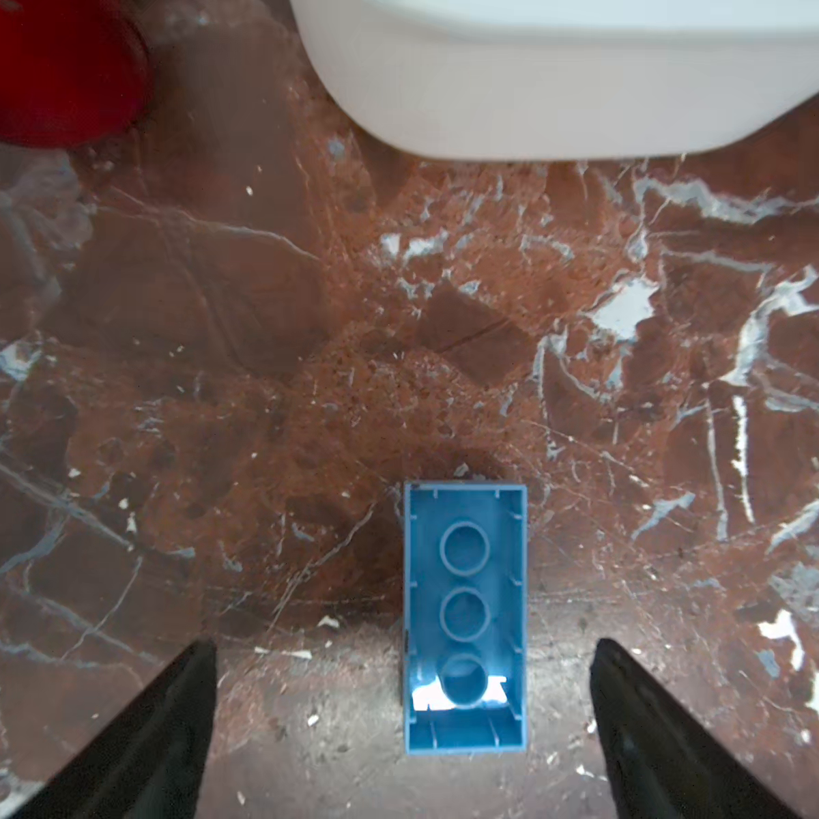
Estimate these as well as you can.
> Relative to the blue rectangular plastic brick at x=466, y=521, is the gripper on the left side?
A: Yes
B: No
A: Yes
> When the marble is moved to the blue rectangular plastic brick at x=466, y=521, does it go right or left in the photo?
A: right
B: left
A: right
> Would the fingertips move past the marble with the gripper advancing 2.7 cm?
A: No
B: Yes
A: No
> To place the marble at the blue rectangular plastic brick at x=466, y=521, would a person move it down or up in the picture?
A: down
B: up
A: down
